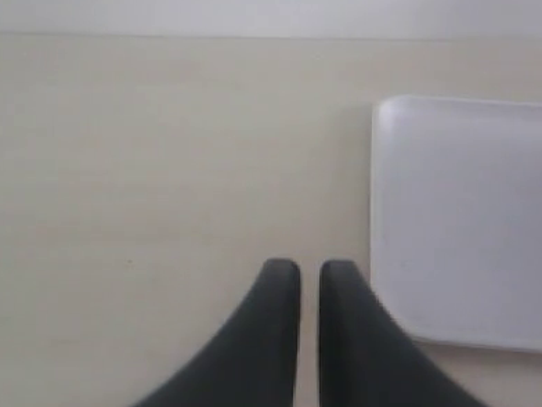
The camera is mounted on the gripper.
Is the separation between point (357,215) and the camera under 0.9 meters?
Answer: yes
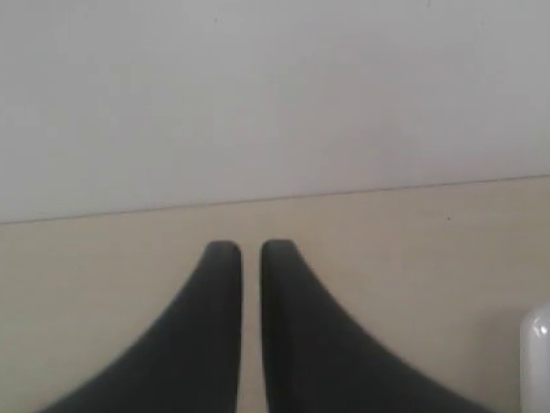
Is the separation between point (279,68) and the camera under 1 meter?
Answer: yes
